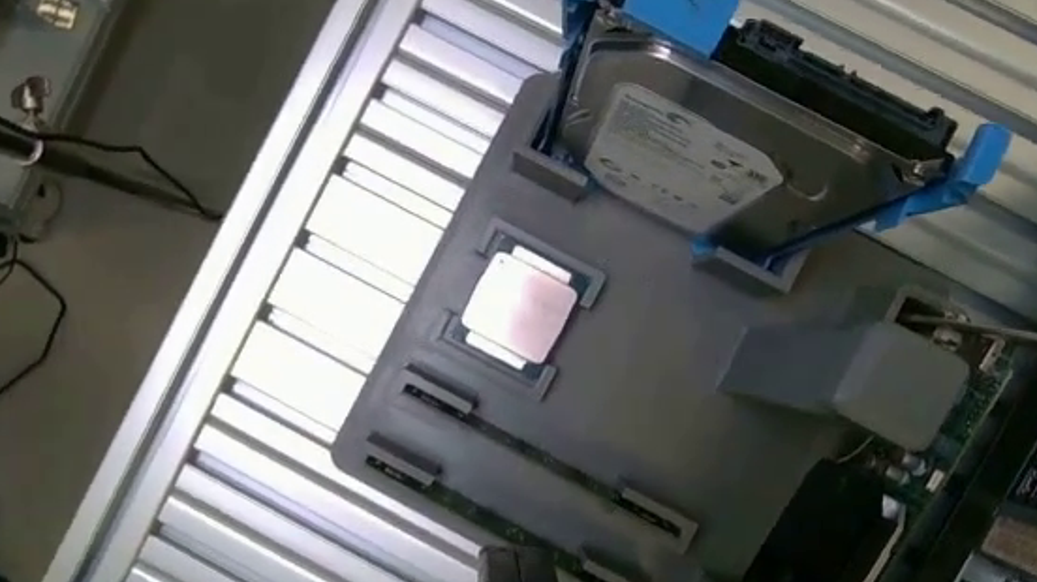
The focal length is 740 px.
width (the square silver processor located at (521, 305)): 4.2 cm
